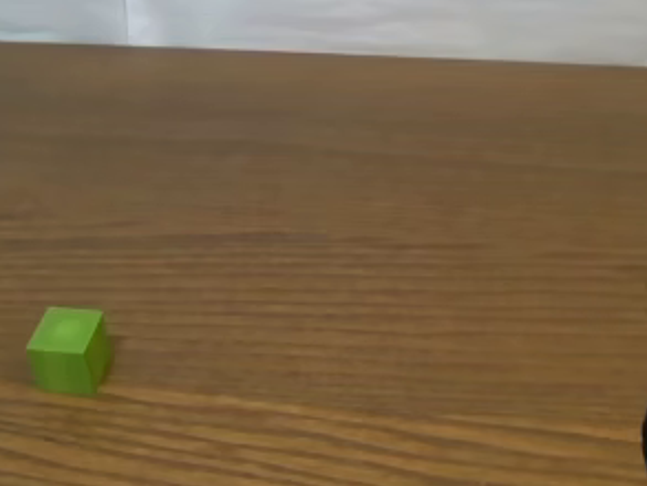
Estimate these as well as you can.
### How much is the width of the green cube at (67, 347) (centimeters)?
3.5

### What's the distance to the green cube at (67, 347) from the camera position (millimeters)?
304

